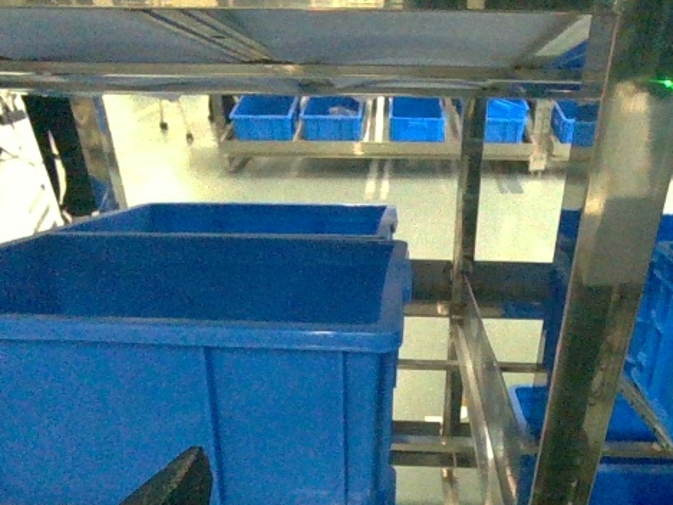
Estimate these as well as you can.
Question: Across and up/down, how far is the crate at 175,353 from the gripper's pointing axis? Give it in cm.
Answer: Left: 16.9cm, then down: 15.9cm.

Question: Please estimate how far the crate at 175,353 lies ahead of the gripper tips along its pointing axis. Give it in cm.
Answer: About 27.2cm.

